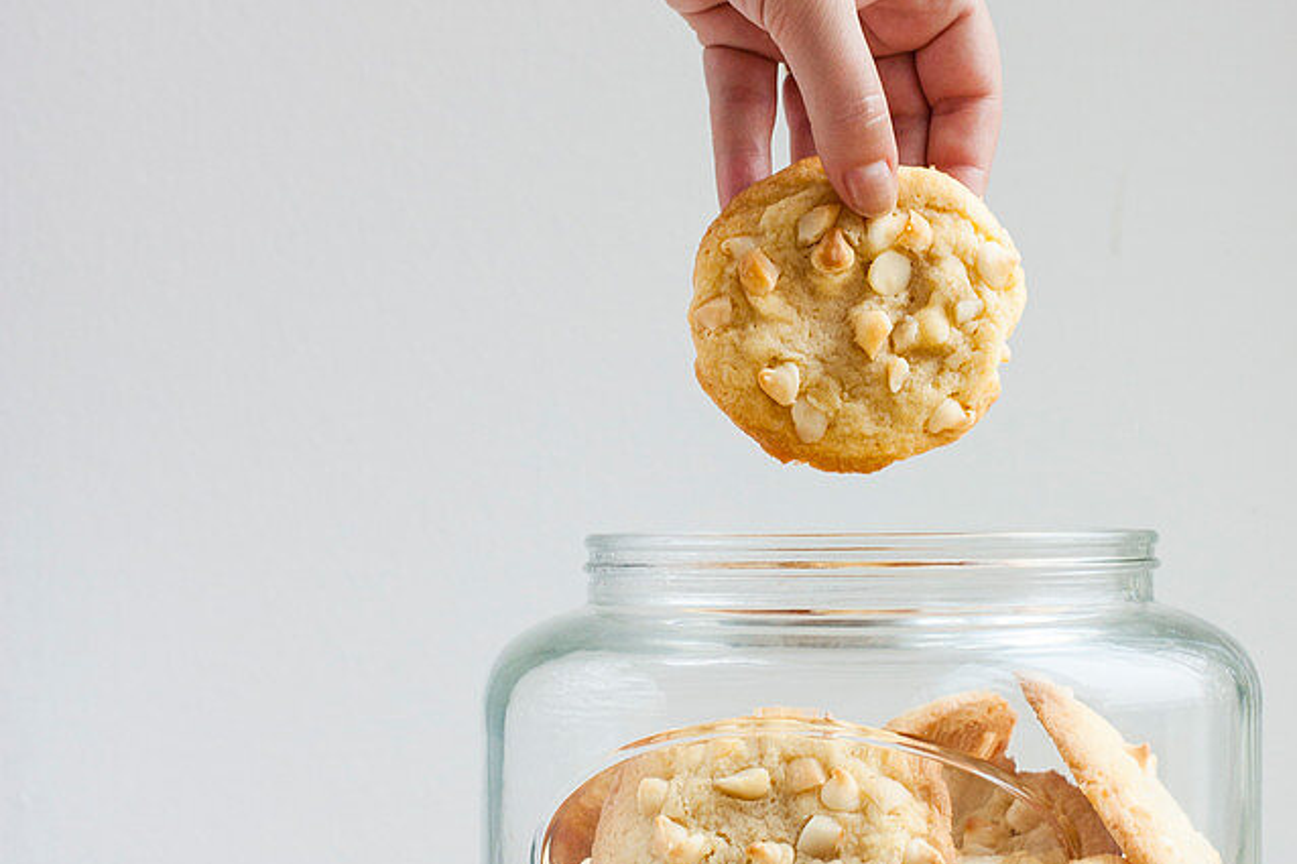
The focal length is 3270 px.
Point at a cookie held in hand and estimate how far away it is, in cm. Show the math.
Pixel: (854, 314)
Opposite edges: (694, 332), (1021, 301)
Size in pixels = √((1021 - 694)² + (332 - 301)²) = 328 px
Real size ≈ 9.1 cm
Distance from the camera = focal length × real size / size in pixels = 3270 × 9.1 / 328 = 90.7 cm
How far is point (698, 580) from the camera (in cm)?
89.9
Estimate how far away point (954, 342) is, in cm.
90.9
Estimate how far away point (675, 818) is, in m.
0.848
